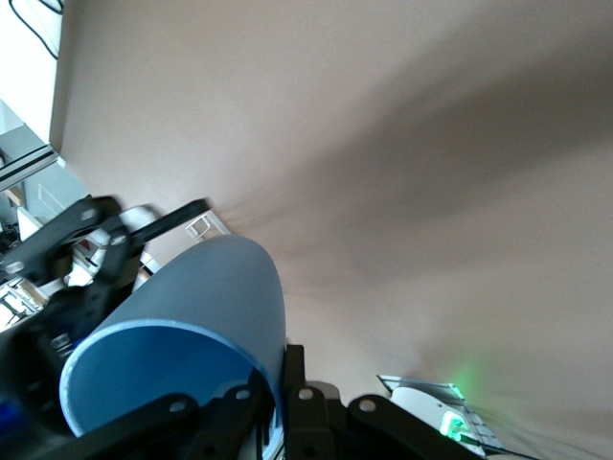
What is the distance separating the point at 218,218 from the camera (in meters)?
0.78

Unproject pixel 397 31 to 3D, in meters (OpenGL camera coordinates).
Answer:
(0.084, 0.190, -0.349)

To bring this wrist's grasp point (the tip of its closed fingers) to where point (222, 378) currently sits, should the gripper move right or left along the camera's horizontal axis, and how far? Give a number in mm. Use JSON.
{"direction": "left", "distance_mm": 31}

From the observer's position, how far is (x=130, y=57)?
0.59m

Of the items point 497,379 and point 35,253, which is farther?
point 497,379

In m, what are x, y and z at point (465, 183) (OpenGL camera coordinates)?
(0.175, 0.054, -0.414)

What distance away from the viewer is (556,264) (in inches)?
16.45

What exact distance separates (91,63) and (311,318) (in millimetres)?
666

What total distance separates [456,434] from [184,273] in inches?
31.70

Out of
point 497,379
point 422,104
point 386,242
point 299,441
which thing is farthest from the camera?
point 497,379

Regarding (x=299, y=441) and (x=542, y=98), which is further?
(x=542, y=98)

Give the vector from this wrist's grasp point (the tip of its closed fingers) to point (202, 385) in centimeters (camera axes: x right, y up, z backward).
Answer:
(-4.0, -1.4, -1.3)

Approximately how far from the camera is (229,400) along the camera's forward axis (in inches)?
4.52

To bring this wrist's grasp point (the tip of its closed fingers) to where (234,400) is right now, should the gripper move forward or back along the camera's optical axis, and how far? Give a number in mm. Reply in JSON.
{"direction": "back", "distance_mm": 50}

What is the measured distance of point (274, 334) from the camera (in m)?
0.14

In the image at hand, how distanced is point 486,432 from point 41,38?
1.17m

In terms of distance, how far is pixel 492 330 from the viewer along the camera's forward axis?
1.783 ft

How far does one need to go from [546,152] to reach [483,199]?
8.3 cm

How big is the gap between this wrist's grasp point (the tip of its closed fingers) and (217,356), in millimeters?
45

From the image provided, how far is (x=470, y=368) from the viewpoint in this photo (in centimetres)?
63.6

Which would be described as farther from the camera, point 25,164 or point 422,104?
point 25,164

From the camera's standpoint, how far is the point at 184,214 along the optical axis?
267 mm

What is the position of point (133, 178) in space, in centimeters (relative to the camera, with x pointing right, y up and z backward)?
(-42.2, 12.7, -88.8)

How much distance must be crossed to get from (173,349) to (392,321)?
547 mm

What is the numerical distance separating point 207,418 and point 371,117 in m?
0.38

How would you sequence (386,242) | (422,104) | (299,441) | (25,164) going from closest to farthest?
(299,441), (422,104), (386,242), (25,164)

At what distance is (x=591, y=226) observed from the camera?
369 mm
